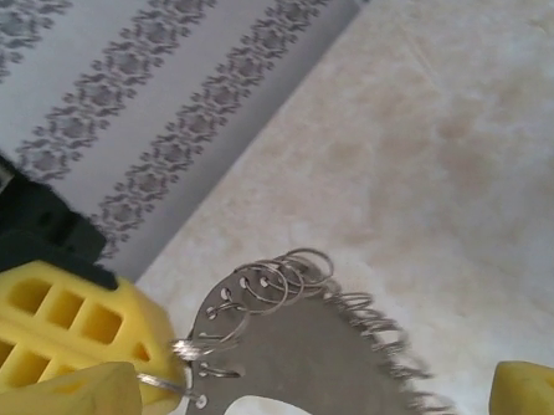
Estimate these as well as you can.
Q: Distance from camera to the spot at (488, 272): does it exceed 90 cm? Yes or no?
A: No
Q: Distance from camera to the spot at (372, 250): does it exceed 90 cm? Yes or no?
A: No
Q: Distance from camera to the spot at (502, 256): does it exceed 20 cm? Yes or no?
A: Yes
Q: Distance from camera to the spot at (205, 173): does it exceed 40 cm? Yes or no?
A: Yes
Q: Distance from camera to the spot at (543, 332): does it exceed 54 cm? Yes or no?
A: No
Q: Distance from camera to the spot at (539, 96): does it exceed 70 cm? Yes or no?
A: No
